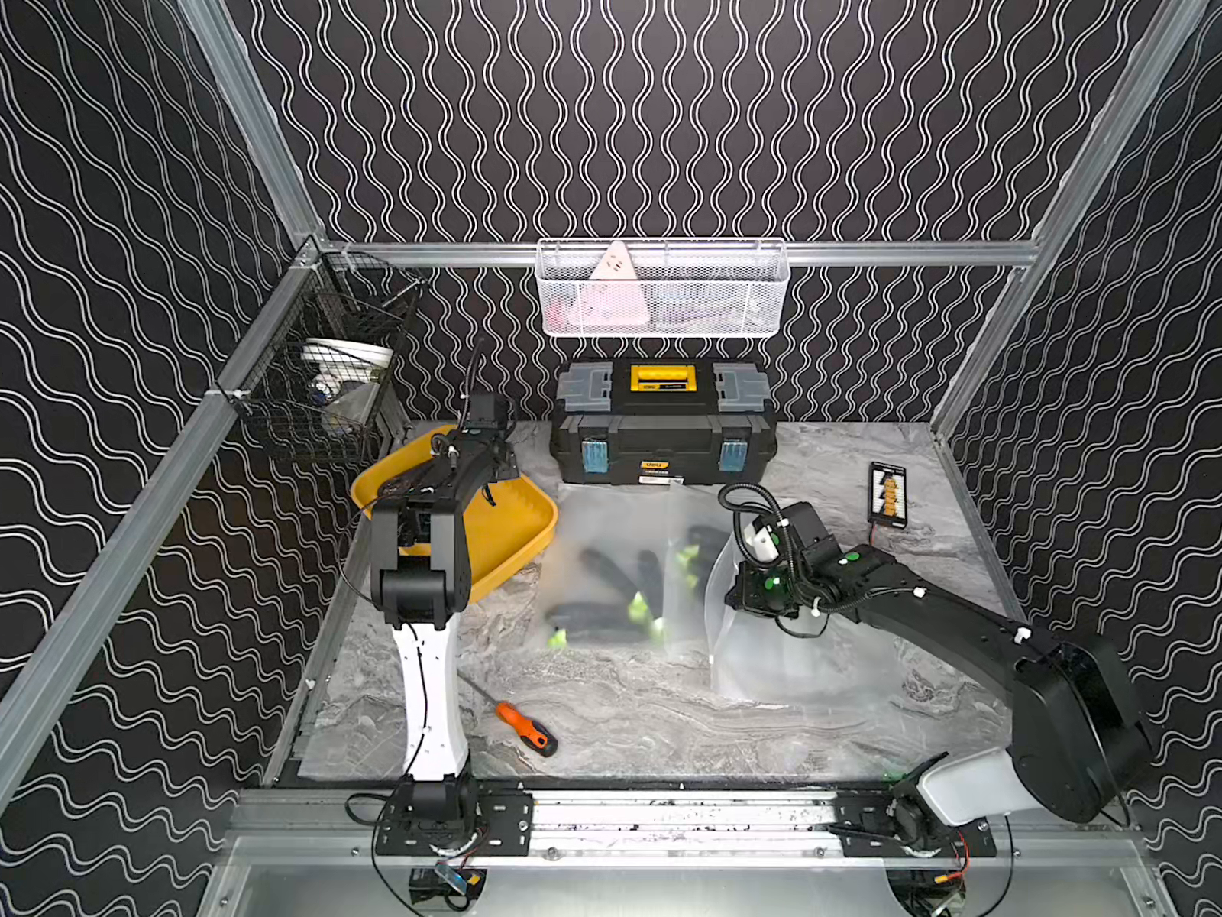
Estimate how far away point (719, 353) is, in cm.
113.7
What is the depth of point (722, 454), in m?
1.026
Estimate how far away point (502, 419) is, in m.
0.897
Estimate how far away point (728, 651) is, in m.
0.845
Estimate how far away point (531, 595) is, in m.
0.972
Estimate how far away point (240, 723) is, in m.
0.775
